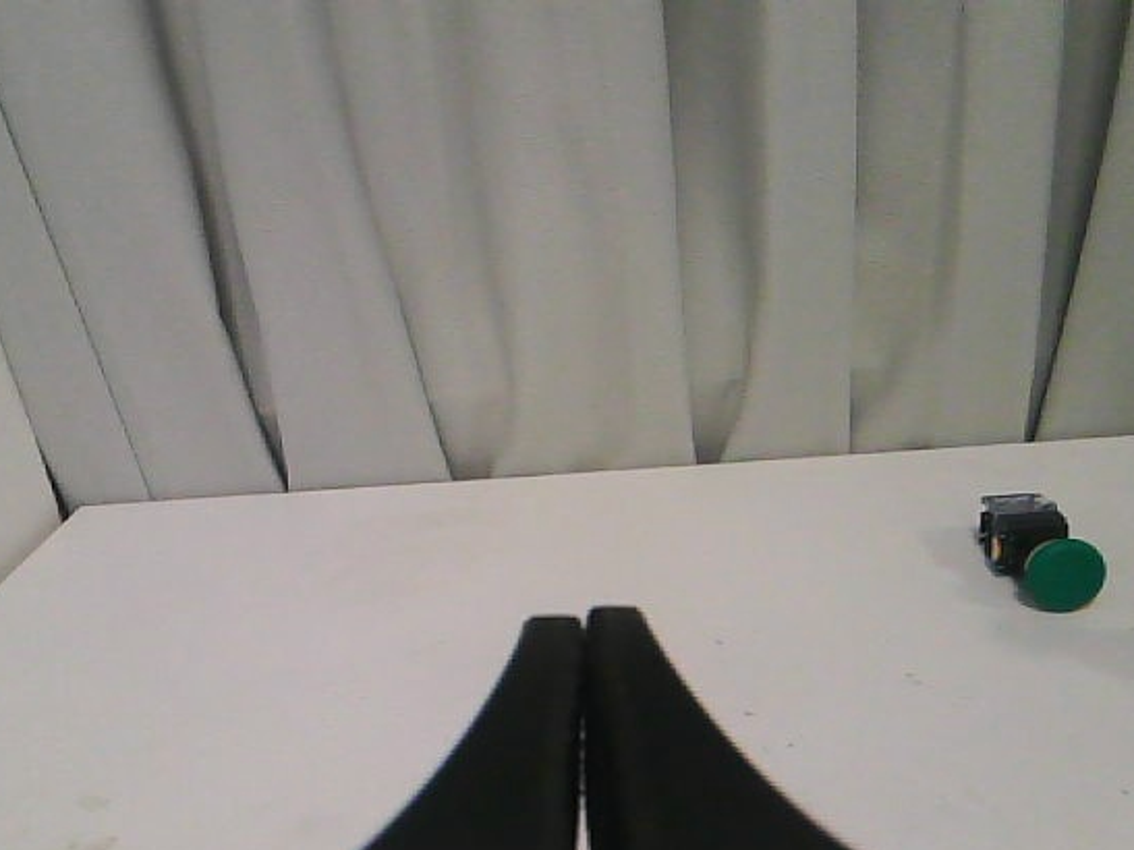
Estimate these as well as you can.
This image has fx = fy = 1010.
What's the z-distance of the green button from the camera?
20.0 in

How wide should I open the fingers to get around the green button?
1.5 in

